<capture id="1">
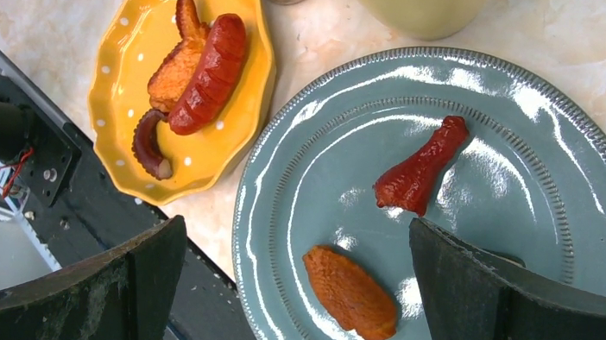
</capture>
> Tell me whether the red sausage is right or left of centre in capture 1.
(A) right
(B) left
(B)
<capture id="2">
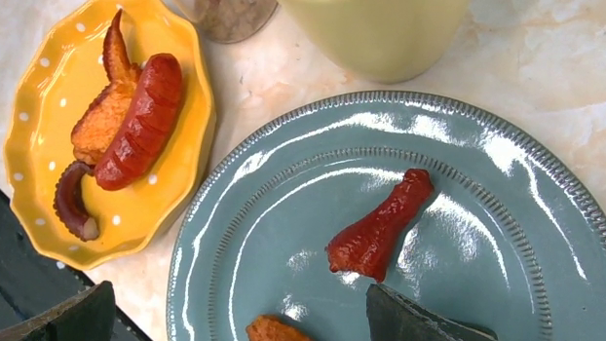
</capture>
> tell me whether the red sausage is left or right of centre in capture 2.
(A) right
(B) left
(B)
